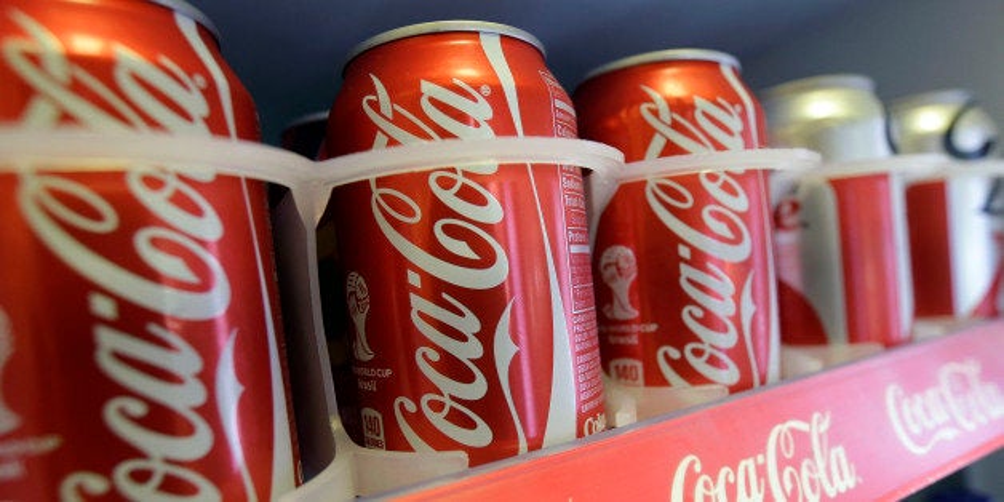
**Question:** wondering how long the silver can lid at (445,31) is
**Answer:** Somewhere around 5.6cm.

**Question:** How much distance lies between the silver can lid at (445,31) and the aluminum can top at (665,58), point to point?
**Answer:** About 8.9cm.

**Question:** I need the width of the red soda can at (464,251).
**Answer:** 7.3cm

**Question:** Which is closest to the camera between the red soda can at (464,251) and the aluminum can top at (665,58)?
**Answer:** The red soda can, it seems.

**Question:** the red soda can at (464,251) vs the aluminum can top at (665,58), which is bigger irl
**Answer:** In real life, the red soda can.

**Question:** Which of the silver can at (828,117) and the silver can lid at (445,31) is the camera farther from?
**Answer:** The silver can, it's more distant.

